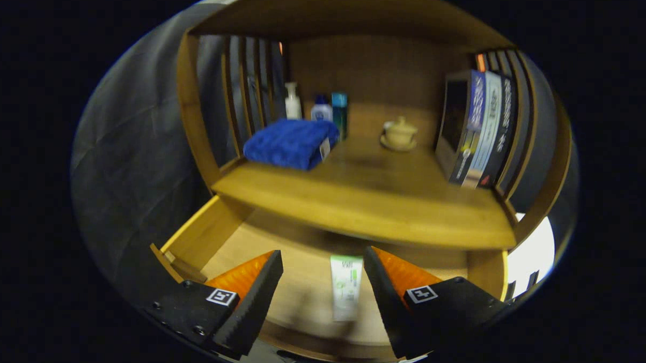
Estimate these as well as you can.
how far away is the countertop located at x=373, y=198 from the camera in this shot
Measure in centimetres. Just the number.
24.2
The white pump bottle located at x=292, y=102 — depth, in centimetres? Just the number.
43.8
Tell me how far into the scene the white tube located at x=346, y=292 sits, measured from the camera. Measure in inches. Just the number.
8.1
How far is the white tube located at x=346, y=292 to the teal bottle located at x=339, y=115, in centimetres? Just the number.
43.1
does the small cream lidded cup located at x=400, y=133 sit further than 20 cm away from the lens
Yes
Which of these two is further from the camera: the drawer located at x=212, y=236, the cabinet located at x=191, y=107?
drawer
